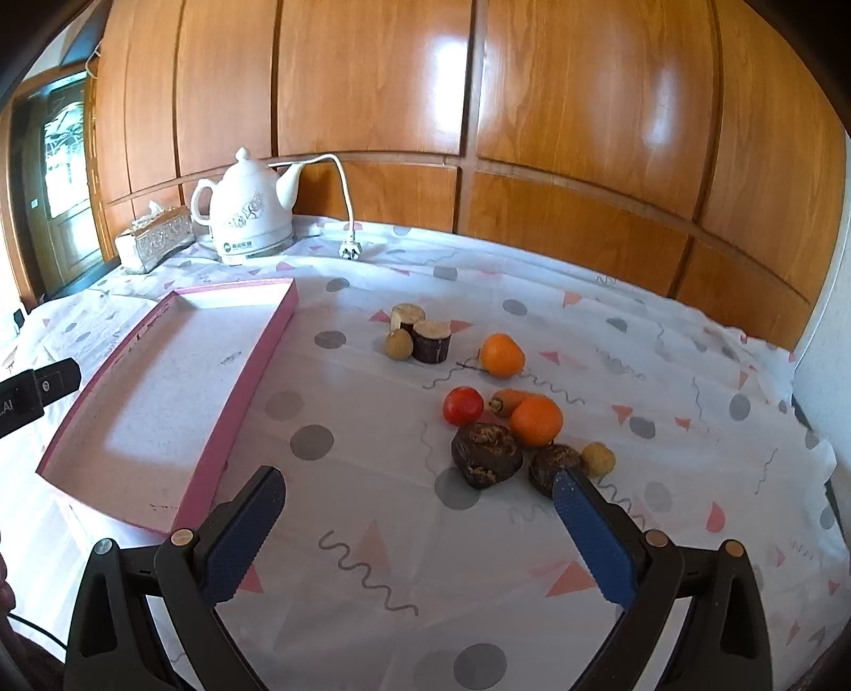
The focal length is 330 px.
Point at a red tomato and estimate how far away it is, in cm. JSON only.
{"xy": [463, 405], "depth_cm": 22.8}
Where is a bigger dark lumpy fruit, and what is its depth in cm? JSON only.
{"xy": [487, 455], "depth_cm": 19.2}
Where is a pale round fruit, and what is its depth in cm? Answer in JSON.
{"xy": [399, 344], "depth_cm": 28.0}
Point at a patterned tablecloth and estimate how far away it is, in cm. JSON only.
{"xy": [665, 383], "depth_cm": 28.8}
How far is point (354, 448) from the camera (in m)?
0.212
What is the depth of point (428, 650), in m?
0.116
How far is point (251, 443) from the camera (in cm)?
20.5
